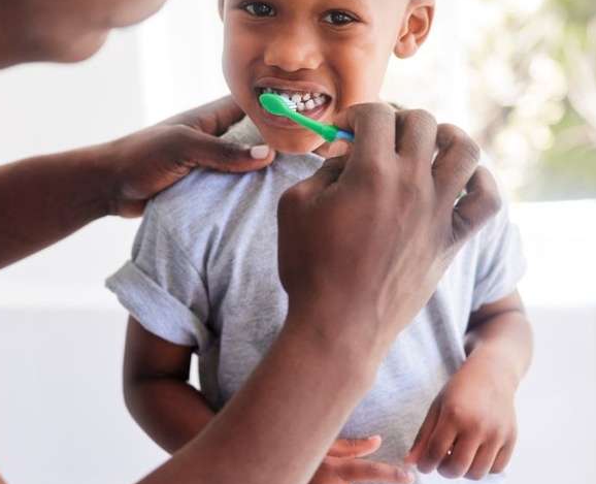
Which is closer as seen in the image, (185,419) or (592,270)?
(185,419)

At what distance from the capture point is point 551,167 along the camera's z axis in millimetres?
1721

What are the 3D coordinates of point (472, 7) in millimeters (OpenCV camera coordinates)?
(284, -381, 1651)

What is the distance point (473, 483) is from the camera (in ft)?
3.20

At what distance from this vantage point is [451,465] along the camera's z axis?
2.88 feet

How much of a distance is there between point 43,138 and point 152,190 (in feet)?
2.12

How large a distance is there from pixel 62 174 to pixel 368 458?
0.39 m

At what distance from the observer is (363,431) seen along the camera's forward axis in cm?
93

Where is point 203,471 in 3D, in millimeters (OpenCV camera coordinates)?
(-56, 135, 614)

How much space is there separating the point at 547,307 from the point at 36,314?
2.49ft

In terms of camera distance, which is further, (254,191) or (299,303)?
(254,191)

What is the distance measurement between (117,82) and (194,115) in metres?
0.52

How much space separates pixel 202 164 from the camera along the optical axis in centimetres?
93

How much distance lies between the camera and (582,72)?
1.66 meters

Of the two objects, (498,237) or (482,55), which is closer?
(498,237)

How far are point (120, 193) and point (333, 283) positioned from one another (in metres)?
0.37

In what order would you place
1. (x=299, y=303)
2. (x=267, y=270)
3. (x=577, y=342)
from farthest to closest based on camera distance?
(x=577, y=342) > (x=267, y=270) > (x=299, y=303)

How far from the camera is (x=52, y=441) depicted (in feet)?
5.32

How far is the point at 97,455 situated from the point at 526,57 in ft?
3.07

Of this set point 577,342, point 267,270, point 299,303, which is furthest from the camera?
point 577,342

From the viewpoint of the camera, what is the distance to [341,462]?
855 mm

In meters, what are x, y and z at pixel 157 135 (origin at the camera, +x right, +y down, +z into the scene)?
(-0.13, -0.10, 0.94)

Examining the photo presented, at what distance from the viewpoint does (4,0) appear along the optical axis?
554mm
